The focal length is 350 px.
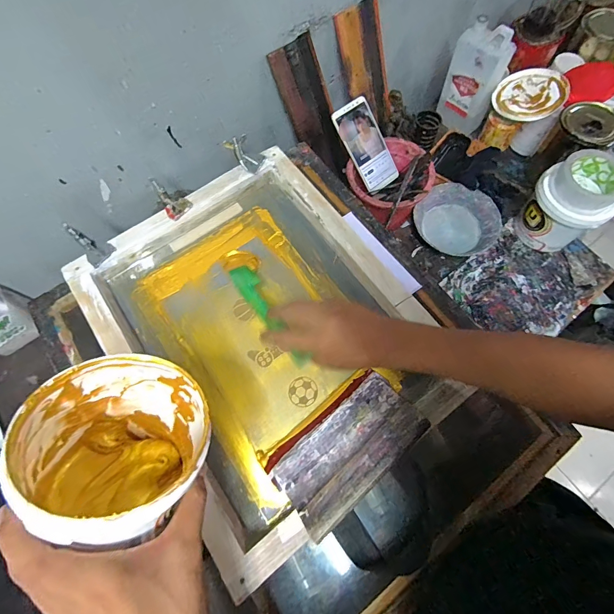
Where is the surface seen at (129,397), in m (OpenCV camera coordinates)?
(-0.162, 0.081, 0.332)

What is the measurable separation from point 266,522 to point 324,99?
0.66 metres

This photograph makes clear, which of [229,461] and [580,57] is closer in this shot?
[229,461]

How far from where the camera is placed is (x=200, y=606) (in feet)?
0.85

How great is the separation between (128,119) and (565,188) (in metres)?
0.70

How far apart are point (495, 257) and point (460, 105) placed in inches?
13.77

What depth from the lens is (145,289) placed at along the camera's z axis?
51.8cm

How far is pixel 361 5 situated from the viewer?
1.815 feet

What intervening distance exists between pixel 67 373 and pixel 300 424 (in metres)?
0.26

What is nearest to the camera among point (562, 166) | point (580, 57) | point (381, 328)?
point (381, 328)

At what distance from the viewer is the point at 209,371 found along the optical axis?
0.48m

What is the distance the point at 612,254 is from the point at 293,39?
1.69 metres

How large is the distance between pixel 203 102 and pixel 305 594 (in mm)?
734

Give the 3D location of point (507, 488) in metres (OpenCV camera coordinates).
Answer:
(0.248, 0.221, 0.438)

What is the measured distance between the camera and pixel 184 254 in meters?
0.54

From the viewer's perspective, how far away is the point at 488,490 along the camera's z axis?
0.44 m

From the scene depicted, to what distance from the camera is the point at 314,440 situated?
0.41 meters

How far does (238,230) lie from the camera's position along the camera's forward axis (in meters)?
0.55

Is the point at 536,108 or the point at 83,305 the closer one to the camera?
the point at 83,305

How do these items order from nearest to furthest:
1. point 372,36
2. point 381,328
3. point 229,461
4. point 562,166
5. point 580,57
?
1. point 381,328
2. point 229,461
3. point 562,166
4. point 372,36
5. point 580,57

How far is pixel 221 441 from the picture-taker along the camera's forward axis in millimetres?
453

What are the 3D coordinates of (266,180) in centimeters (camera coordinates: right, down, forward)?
(-6.6, -21.2, 57.0)

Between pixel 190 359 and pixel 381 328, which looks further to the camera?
pixel 190 359
